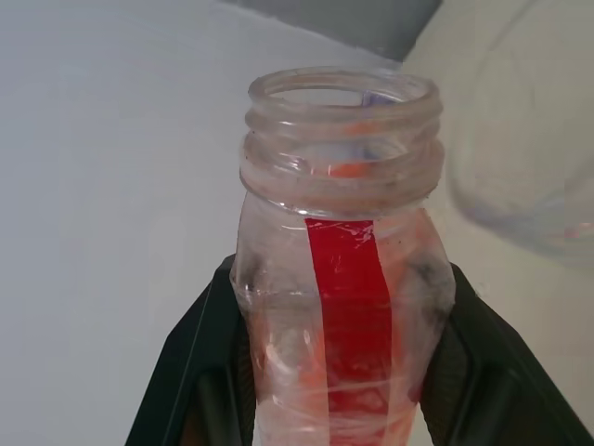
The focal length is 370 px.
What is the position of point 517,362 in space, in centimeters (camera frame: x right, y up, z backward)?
(3.7, -2.3, -6.1)

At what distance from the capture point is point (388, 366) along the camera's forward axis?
0.218ft

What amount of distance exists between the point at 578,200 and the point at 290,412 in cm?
27.4

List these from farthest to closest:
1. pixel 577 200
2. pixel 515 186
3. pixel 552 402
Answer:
pixel 515 186 > pixel 577 200 > pixel 552 402

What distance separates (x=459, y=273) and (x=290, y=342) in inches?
1.56

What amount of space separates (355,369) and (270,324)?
0.017 metres

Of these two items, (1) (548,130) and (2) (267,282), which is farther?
(1) (548,130)

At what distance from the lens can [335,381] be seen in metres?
0.068

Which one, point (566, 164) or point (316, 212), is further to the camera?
point (566, 164)

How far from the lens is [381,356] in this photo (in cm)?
6.5

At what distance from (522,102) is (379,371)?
0.369 metres

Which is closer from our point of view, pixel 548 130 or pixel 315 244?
pixel 315 244

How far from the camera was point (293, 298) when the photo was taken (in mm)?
64

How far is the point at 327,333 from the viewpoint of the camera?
6.4cm

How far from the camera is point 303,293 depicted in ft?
0.209

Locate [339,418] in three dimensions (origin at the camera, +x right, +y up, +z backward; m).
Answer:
(0.008, -0.039, -0.073)

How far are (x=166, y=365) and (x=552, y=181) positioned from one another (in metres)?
0.317

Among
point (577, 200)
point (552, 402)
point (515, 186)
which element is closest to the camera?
point (552, 402)

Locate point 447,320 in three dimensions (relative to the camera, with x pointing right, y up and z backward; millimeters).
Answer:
(28, -17, -68)

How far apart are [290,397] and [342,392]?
1.1 centimetres

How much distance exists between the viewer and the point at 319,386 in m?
0.070

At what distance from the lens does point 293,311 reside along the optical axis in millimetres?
64

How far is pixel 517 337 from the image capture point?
67 mm
